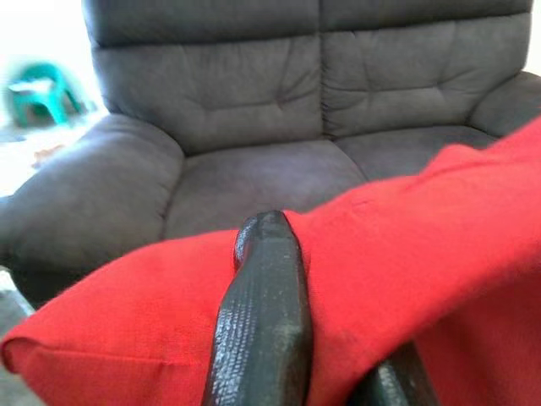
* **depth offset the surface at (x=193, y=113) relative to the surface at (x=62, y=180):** 32.5 cm
